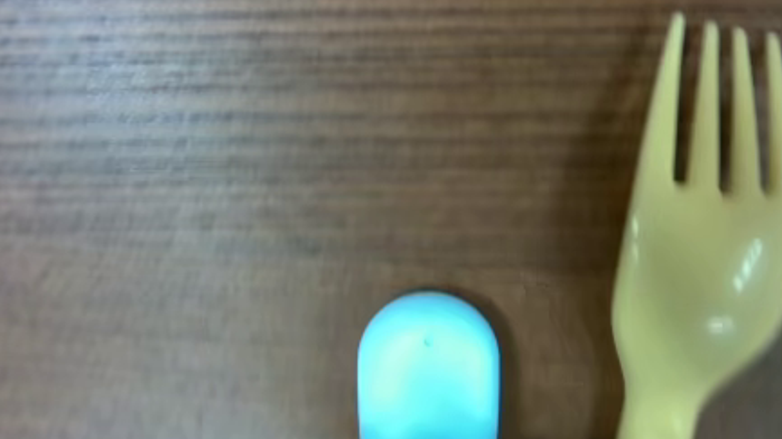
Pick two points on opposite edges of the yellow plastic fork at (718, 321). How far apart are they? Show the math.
Physical span ≈ 2.4 cm
Edge pixels: (613, 301), (778, 333)
Span in pixels = √((778 - 613)² + (333 - 301)²) = 168 px
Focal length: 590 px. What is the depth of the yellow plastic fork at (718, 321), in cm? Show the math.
Depth = focal length · physical span / span in pixels = 590 · 2.4 / 168 = 8.4 cm
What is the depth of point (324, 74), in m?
0.091
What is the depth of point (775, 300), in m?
0.084
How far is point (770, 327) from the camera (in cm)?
8.5
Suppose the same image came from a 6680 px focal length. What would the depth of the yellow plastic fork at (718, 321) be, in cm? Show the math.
Depth = focal length · physical span / span in pixels = 6680 · 2.4 / 168 = 95.4 cm
